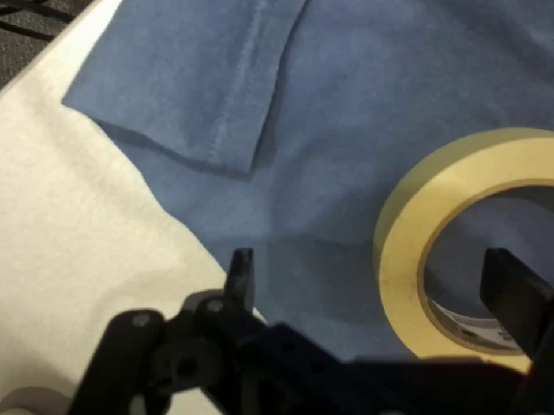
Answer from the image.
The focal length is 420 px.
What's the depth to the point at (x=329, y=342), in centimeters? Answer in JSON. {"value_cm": 21.7}
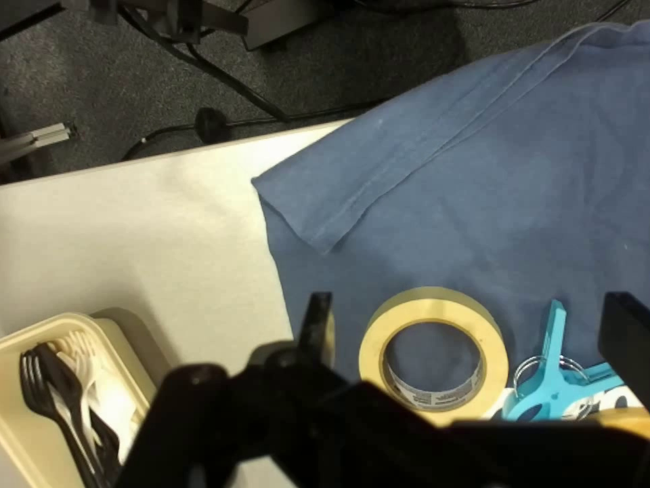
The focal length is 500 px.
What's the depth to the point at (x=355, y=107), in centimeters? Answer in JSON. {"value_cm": 108.1}
